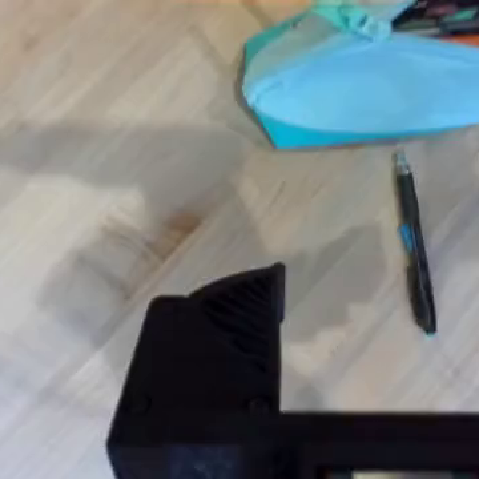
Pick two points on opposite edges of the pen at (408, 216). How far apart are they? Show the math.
Actual size ≈ 14.1 cm
Edge pixels: (399, 152), (427, 334)
Apparent size = √((427 - 399)² + (334 - 152)²) = 184 px
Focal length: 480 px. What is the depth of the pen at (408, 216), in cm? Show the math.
Depth = focal length × actual size / apparent size = 480 × 14.1 / 184 = 36.8 cm
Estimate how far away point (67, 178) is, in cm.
29.6
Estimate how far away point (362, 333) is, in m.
0.37
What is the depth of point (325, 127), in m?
0.31
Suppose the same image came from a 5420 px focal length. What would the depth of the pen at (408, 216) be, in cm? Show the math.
Depth = focal length × actual size / apparent size = 5420 × 14.1 / 184 = 415.3 cm
